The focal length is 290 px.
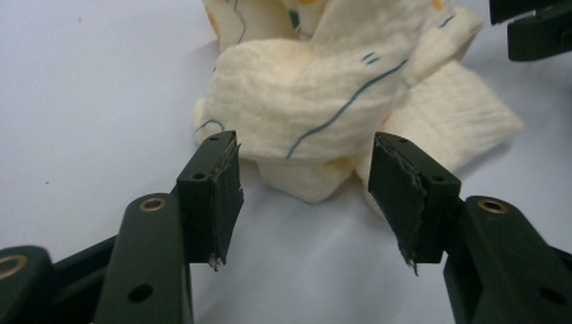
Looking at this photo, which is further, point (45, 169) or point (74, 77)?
point (74, 77)

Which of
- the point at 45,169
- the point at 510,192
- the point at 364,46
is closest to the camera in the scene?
the point at 364,46

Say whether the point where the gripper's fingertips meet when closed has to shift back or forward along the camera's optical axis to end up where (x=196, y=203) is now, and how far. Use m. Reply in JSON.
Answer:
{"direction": "back", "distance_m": 0.037}

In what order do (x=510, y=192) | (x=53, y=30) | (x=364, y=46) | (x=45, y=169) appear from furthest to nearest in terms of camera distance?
(x=53, y=30), (x=510, y=192), (x=45, y=169), (x=364, y=46)

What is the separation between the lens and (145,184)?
0.414 feet

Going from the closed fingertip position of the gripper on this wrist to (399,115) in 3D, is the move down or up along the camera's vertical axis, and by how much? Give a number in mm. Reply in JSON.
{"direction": "up", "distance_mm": 24}

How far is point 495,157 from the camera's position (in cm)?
15.8

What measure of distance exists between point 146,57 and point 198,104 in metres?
0.06

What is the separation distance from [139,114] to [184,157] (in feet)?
0.12

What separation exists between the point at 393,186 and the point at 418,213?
1.4 centimetres

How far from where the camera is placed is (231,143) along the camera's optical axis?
0.311 ft

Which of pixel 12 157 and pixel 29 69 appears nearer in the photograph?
pixel 12 157

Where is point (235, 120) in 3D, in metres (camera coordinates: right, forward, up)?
(-0.018, 0.106, 0.015)

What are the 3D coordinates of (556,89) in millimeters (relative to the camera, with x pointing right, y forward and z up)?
(188, 202, 50)

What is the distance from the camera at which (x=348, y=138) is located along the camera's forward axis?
9.7 cm

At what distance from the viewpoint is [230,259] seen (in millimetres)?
111

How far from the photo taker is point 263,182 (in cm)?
13.3

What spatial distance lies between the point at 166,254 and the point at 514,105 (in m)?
0.22

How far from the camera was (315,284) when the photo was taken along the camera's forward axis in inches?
4.31

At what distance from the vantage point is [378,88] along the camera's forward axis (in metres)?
0.10

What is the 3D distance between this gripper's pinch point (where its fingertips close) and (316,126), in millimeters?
17

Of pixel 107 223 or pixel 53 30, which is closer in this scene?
pixel 107 223

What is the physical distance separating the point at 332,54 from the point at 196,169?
0.06 meters

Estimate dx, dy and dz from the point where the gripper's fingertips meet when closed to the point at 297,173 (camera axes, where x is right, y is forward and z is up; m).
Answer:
(-0.005, 0.007, -0.003)

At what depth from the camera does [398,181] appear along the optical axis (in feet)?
0.28

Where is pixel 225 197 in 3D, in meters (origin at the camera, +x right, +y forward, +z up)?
(-0.017, 0.085, -0.010)

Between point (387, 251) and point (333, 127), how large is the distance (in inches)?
2.29
